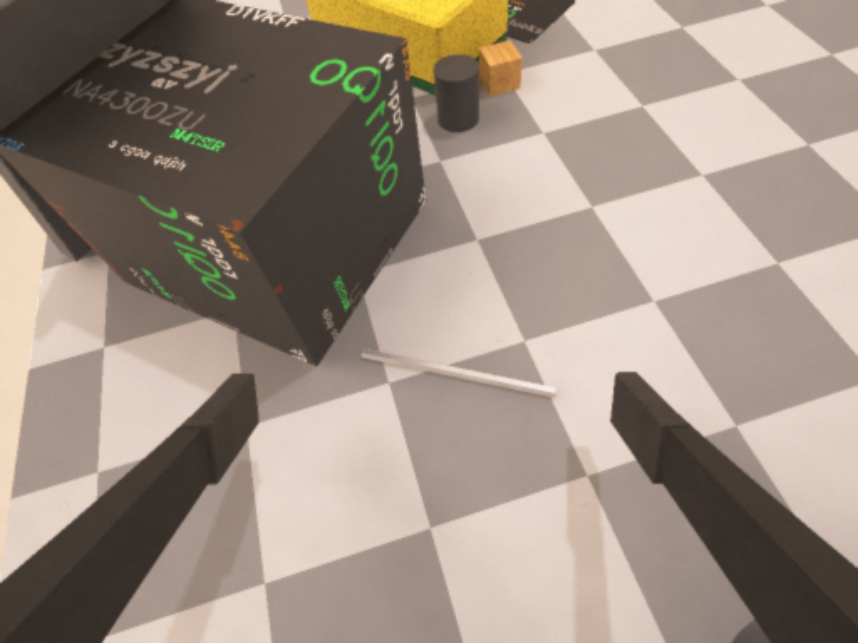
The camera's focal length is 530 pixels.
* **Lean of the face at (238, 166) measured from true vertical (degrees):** 90
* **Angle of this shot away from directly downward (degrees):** 32
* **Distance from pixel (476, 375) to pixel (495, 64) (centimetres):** 17.1
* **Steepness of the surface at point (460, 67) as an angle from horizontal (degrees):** 0
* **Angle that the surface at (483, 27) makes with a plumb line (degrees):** 0
